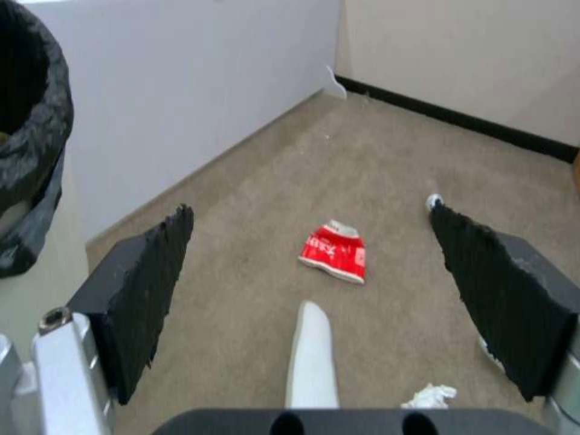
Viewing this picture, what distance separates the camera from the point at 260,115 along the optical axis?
116.7 cm

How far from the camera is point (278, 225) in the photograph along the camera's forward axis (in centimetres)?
83.5

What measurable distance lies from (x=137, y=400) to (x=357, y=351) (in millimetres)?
409

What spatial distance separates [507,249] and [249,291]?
0.622 meters

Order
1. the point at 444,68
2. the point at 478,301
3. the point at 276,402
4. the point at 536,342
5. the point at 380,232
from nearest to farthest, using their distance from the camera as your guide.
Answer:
1. the point at 536,342
2. the point at 478,301
3. the point at 276,402
4. the point at 380,232
5. the point at 444,68

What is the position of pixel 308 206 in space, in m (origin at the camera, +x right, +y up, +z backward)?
(0.053, 0.023, -0.898)

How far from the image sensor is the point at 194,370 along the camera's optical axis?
0.545 m

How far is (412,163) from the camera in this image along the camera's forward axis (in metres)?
1.106

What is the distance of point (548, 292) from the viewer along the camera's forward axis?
0.074 m

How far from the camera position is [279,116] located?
1284 mm

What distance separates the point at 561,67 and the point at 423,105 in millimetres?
489

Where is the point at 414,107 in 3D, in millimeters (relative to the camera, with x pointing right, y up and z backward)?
(608, 403, -1439)

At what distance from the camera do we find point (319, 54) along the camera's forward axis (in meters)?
1.429

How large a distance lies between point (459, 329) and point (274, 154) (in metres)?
0.726

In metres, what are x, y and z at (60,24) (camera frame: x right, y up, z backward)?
(-0.451, 0.283, -0.571)

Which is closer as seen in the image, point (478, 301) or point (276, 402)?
point (478, 301)

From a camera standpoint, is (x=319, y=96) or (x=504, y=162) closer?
(x=504, y=162)

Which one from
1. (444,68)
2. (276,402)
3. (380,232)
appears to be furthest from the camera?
(444,68)

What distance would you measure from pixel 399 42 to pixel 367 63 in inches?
6.71

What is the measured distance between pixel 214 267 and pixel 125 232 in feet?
0.837

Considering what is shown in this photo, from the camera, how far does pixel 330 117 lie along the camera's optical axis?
1350 mm

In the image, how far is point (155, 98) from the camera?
2.546 ft

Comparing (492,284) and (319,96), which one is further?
(319,96)
